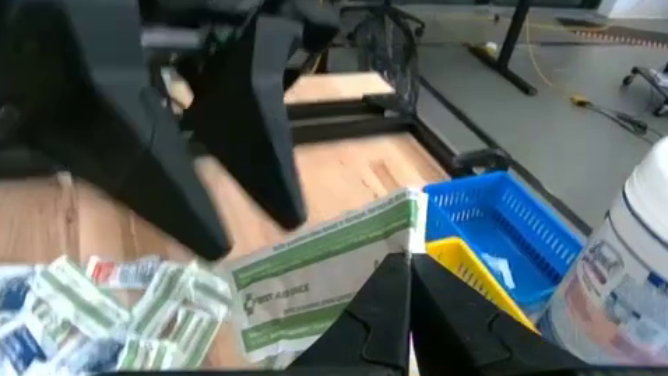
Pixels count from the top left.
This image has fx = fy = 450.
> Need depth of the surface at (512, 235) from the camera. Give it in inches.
18.6 in.
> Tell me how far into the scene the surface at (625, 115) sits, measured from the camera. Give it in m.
2.795 m.
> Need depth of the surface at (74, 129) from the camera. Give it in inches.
5.4 in.
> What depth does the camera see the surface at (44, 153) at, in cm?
14.2 cm.
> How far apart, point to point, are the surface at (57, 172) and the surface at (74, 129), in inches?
15.5 in.
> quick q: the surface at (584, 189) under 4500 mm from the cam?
Yes.
